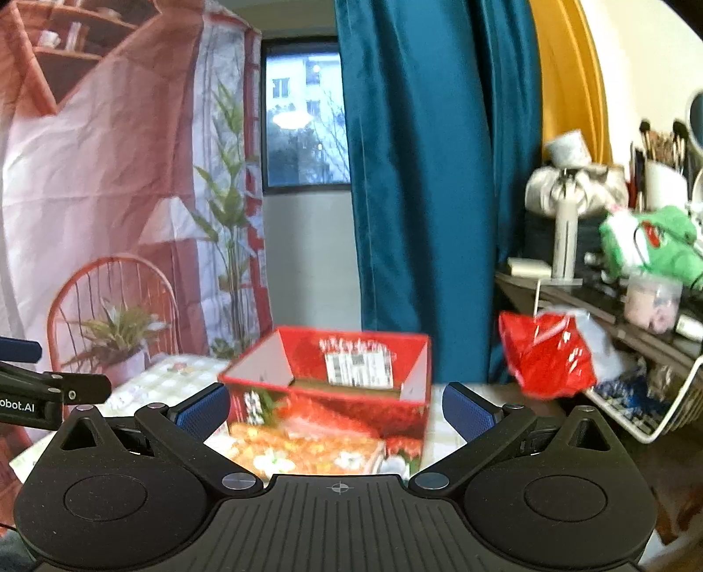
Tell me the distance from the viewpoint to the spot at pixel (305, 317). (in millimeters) 2325 millimeters
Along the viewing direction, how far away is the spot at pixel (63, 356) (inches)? 19.7 inches
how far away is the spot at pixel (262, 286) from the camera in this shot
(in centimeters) 126.4 centimeters
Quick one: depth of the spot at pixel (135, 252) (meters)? 0.681 meters
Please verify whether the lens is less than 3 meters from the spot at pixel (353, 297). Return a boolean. True
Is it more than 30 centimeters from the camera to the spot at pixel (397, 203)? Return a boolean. True
